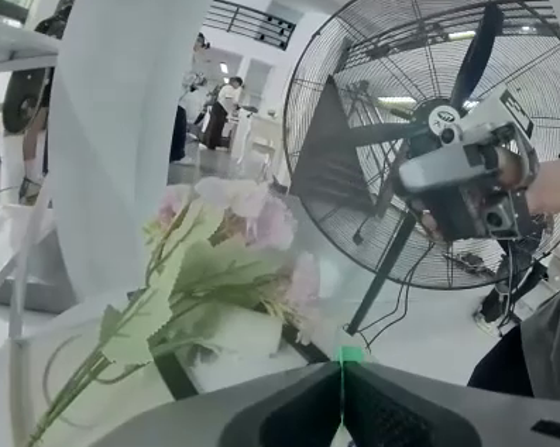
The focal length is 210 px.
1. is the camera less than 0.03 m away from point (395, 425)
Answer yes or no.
No.
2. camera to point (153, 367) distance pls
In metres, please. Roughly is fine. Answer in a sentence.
The depth of point (153, 367) is 0.13 m.
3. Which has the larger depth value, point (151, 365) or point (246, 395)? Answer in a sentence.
Between point (151, 365) and point (246, 395), the greater distance from the camera belongs to point (151, 365).
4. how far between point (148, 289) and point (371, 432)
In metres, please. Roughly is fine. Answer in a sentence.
In the real scene, point (148, 289) and point (371, 432) are separated by 0.13 m, point to point.
